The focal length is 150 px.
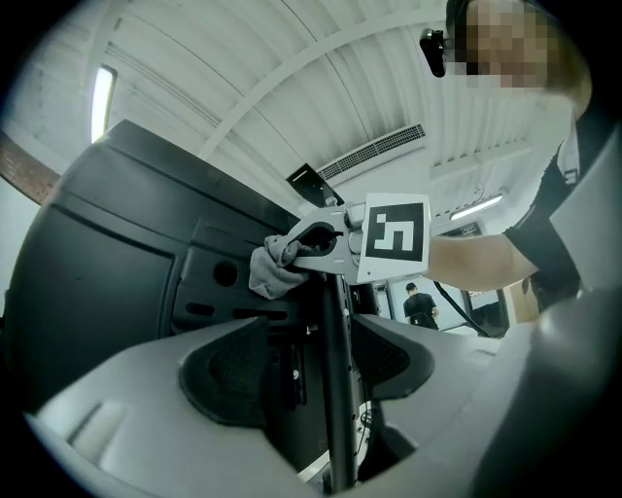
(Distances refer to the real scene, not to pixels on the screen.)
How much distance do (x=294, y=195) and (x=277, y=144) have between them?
0.772m

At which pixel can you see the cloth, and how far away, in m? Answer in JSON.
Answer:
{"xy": [271, 272], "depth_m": 0.184}

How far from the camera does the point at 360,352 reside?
9.6 centimetres

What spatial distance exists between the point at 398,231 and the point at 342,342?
0.613 feet

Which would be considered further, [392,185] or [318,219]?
[392,185]

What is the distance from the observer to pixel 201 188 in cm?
24.6

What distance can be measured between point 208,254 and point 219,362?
4.92 inches

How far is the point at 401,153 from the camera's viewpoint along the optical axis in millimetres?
1155

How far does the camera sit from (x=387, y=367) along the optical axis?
0.065m

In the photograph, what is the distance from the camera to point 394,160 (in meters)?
1.229

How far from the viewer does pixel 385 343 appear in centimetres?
6.8

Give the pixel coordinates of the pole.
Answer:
(335,389)

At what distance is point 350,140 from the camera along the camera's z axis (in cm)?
132.0

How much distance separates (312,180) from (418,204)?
46.4cm

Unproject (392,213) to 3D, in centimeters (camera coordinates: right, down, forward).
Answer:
(7.5, -3.0, 12.5)

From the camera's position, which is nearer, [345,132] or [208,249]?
[208,249]

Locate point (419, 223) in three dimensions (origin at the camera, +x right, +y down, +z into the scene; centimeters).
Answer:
(9.1, -1.9, 10.8)

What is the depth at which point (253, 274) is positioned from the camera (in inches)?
6.98

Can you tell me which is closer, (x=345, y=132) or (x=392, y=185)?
(x=345, y=132)
